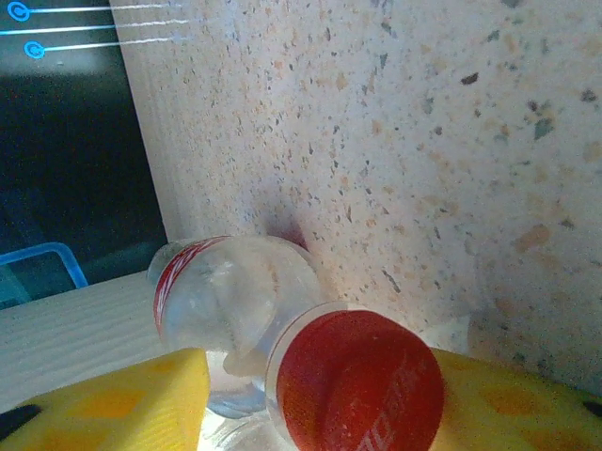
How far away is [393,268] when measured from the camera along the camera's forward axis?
0.337 ft

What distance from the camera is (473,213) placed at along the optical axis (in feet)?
0.242

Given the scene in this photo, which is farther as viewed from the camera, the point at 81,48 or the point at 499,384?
the point at 81,48

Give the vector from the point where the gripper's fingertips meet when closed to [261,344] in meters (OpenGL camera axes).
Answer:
(-0.014, 0.000, -0.019)

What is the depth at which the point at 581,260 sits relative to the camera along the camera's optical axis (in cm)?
5.8

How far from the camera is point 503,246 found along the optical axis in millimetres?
70

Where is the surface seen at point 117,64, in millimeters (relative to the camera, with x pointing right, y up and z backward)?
(-225, 201, -443)

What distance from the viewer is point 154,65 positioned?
11.65 inches

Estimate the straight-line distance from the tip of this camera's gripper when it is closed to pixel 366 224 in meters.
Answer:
0.043

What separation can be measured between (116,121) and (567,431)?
541 mm

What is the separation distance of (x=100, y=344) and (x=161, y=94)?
22.4 centimetres

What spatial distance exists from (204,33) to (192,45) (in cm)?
2.5

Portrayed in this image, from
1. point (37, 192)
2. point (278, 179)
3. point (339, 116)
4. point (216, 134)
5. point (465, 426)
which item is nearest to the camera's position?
point (465, 426)

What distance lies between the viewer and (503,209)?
68 millimetres

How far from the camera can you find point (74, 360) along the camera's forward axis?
1.019ft

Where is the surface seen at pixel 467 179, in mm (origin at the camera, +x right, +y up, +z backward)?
(33, 10, -73)

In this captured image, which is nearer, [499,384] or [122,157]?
[499,384]

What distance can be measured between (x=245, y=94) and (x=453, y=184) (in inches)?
4.21

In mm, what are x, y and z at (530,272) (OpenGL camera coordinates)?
(42, -8, -67)

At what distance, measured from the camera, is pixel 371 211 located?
104 millimetres

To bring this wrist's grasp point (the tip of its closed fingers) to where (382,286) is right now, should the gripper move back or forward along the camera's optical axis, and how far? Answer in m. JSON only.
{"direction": "forward", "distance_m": 0.017}

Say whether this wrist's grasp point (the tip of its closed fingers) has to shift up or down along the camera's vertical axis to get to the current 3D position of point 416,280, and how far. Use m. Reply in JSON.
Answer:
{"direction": "up", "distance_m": 0.021}

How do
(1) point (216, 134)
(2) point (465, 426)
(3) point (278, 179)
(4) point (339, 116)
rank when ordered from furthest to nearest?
1. (1) point (216, 134)
2. (3) point (278, 179)
3. (4) point (339, 116)
4. (2) point (465, 426)

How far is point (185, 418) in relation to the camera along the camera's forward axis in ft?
0.253

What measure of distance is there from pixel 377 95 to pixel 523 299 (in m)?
0.054

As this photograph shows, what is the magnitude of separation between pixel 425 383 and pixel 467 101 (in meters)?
0.053

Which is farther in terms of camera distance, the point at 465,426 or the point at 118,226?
the point at 118,226
